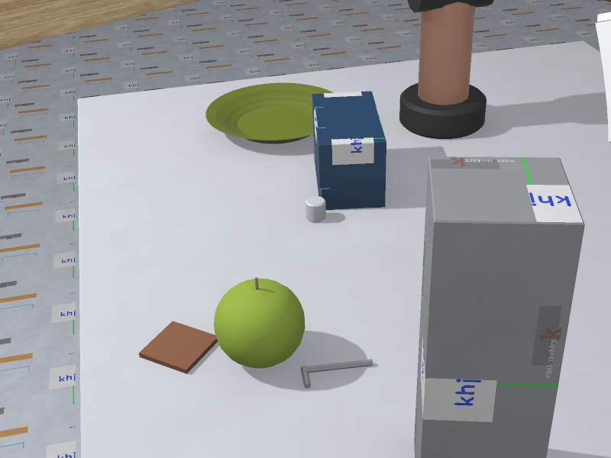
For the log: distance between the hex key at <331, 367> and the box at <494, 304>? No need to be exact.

235 mm.

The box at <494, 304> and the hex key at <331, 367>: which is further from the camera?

The hex key.

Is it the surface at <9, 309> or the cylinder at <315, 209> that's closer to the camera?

The cylinder at <315, 209>.

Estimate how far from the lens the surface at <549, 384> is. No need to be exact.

459 mm.

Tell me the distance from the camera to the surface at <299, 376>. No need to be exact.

644 mm.

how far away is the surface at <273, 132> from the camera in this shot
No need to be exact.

1003 mm.

